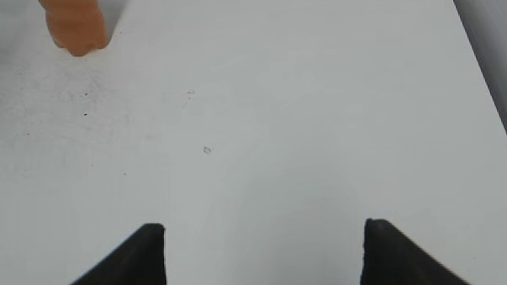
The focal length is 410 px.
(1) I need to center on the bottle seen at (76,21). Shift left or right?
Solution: Easy: left.
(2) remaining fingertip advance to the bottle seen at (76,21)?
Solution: About 383 millimetres.
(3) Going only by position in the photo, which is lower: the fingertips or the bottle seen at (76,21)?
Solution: The fingertips are lower in the photo.
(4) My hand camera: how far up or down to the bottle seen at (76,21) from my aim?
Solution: That's 31 millimetres up, gripper frame.
